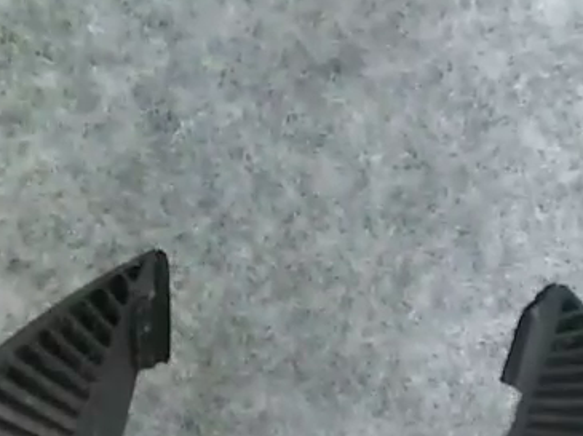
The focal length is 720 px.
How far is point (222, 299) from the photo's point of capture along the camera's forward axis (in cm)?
14.4

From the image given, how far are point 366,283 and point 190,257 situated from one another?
0.037 meters

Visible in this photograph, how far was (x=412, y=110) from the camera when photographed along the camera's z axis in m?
0.155

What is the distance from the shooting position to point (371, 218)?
0.153m

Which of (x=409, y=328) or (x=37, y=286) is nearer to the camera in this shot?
(x=37, y=286)

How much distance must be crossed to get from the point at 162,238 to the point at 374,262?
0.044m

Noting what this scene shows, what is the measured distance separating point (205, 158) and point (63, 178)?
28mm

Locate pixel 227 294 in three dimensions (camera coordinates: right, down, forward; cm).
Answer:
(-1.3, 1.5, 14.5)

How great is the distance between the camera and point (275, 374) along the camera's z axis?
0.148m

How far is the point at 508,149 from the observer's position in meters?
0.161

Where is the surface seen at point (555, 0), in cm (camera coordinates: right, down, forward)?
(5.7, -4.8, 16.4)

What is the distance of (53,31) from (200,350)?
0.068 m

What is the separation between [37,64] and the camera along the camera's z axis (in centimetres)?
13.3

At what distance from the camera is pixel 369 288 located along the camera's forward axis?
15.3 cm

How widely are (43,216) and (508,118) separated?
3.90 inches

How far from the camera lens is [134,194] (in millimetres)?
139

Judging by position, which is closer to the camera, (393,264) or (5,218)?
(5,218)

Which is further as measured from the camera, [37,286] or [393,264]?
[393,264]

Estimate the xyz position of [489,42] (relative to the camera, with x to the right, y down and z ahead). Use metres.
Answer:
(0.042, -0.038, 0.160)

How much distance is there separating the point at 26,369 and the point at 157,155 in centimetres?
5.6

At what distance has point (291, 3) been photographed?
0.147m
